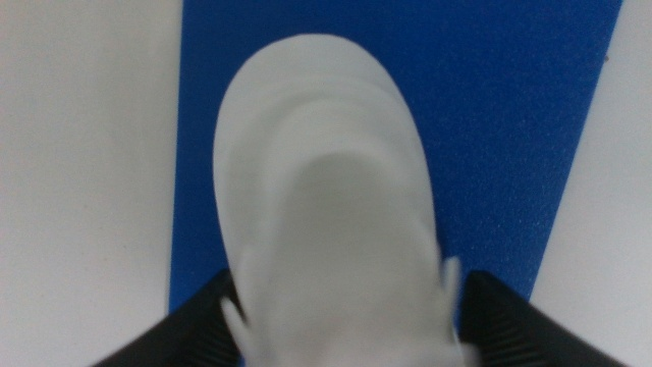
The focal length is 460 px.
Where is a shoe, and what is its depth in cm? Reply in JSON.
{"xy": [326, 205], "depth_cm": 12.3}
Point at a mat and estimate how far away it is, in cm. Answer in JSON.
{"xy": [509, 102], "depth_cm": 13.1}
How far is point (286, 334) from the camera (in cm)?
12.1
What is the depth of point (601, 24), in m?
0.124
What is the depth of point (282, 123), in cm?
12.9
